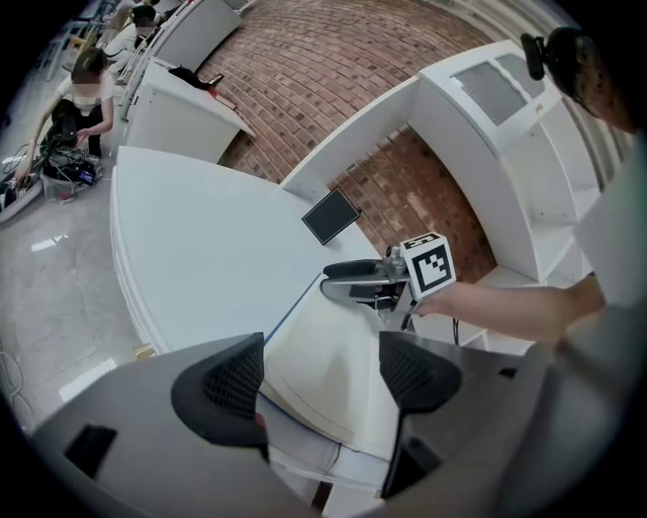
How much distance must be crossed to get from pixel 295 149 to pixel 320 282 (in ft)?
2.421

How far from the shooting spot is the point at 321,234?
37.1 centimetres

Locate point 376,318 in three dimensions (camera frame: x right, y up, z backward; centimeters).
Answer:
(13.5, -15.7, -37.0)

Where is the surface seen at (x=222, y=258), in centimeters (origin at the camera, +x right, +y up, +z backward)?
(-10.0, -0.1, -13.4)

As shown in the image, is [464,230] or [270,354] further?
[464,230]

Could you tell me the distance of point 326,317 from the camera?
0.691ft

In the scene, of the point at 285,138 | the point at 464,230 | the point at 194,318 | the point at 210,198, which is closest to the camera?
the point at 194,318

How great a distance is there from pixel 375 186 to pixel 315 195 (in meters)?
0.261

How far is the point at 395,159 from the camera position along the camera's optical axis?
0.551m

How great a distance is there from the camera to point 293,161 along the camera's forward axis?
68.2 centimetres

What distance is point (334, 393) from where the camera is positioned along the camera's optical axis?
0.133 m

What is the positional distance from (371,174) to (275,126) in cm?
59.3

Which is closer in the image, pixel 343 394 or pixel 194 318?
pixel 194 318

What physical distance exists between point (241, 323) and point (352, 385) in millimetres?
157

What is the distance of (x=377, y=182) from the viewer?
1.961 ft

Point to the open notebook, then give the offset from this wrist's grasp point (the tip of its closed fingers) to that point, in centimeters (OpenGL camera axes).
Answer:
(325, 354), offset (-0.8, -6.1, -5.3)

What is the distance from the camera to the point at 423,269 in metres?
0.176

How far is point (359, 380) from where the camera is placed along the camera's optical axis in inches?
6.88
